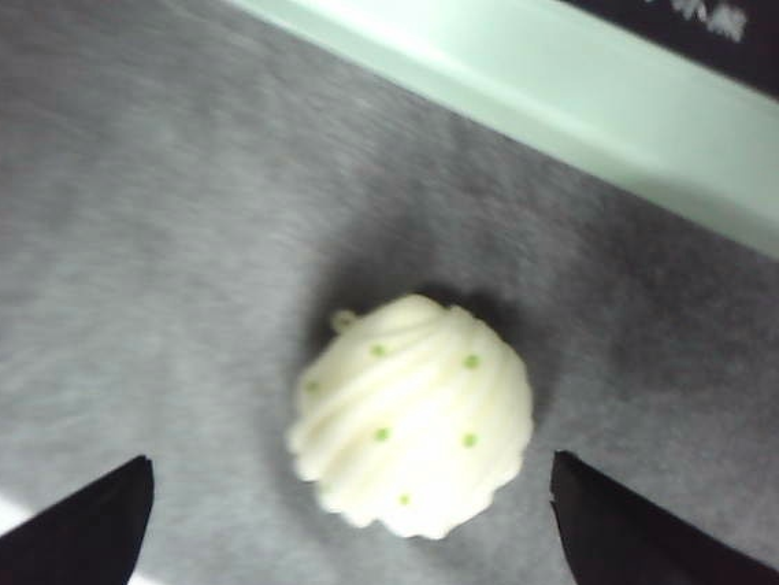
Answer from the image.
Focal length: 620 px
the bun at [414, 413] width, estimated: 5.6 centimetres
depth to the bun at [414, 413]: 13.5 centimetres
